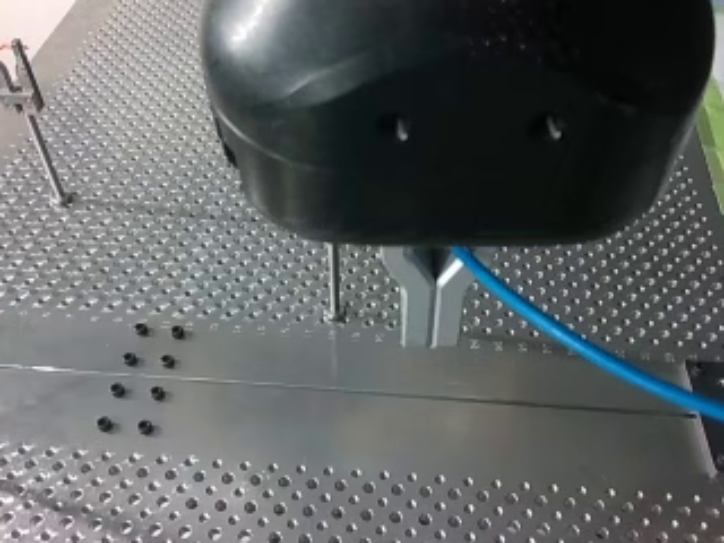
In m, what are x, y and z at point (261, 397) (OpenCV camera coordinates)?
(-0.078, 0.097, 0.531)

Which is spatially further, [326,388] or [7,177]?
[7,177]

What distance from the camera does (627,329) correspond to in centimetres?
58.2

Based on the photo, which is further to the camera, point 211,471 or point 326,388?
point 326,388

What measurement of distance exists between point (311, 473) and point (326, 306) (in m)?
0.158

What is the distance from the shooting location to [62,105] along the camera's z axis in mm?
798

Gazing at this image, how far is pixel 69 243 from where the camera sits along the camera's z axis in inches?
25.46

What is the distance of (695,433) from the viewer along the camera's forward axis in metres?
0.513

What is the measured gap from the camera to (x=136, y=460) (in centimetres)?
49.4

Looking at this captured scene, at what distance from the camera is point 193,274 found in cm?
62.0

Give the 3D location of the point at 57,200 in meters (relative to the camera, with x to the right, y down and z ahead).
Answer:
(-0.298, -0.070, 0.686)

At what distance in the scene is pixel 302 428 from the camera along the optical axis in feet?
1.681

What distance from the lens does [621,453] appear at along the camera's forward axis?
1.641 feet

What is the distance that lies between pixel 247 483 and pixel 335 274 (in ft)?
0.567

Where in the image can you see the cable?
[596,354]

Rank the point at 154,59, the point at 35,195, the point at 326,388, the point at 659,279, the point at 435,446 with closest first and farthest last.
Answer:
the point at 435,446 → the point at 326,388 → the point at 659,279 → the point at 35,195 → the point at 154,59

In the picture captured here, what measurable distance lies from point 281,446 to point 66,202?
1.158ft

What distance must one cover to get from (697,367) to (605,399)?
0.085 meters
